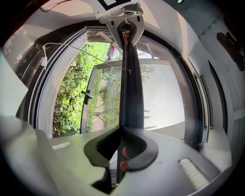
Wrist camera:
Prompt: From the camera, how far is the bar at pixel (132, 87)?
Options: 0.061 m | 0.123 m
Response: 0.123 m

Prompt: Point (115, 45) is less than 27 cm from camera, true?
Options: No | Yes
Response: No

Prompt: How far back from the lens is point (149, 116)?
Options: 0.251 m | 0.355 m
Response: 0.355 m

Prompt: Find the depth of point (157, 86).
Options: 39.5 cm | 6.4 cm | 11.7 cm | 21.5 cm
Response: 39.5 cm

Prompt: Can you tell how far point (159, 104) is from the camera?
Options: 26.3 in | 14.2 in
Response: 14.2 in

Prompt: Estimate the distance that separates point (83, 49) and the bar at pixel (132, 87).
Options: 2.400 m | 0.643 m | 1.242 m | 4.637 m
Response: 0.643 m

